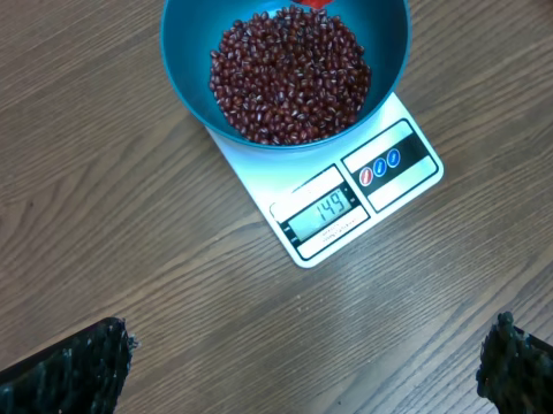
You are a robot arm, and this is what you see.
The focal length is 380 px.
the white scale at (410, 173) lateral offset from jaws (centimeters; use signs: + is left)	-8.4
fingertip aim correction toward the blue bowl at (189, 41) (centimeters; positive means left and down)	[9.1, -6.2]
